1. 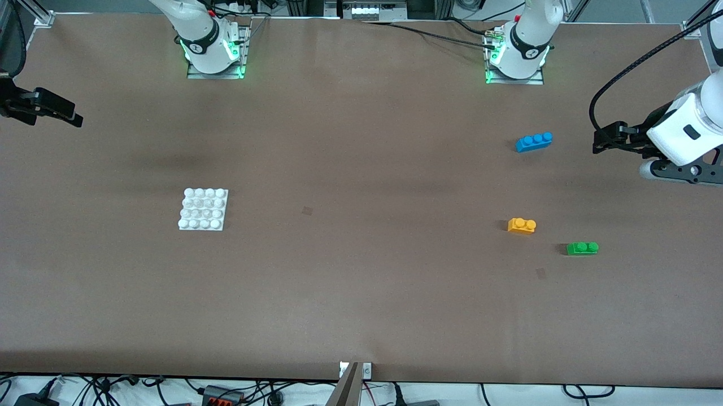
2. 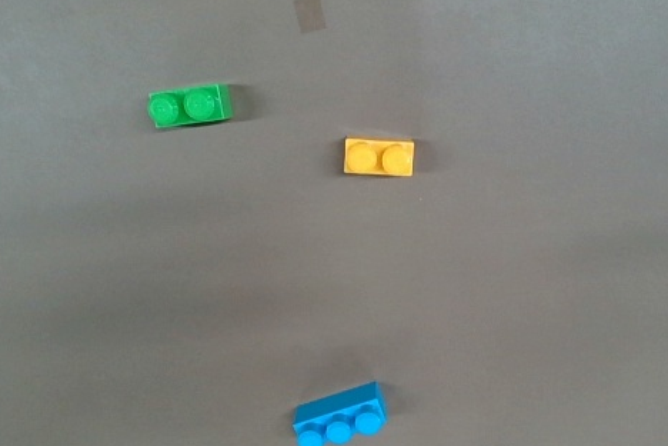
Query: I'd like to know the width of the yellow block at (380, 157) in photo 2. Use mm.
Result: In reality, the yellow block at (380, 157) in photo 2 is 32 mm wide.
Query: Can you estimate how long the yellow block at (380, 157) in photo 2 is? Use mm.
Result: Measured end to end, the yellow block at (380, 157) in photo 2 is approximately 61 mm.
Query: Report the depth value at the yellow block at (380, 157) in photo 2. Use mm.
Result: The depth of the yellow block at (380, 157) in photo 2 is 504 mm.
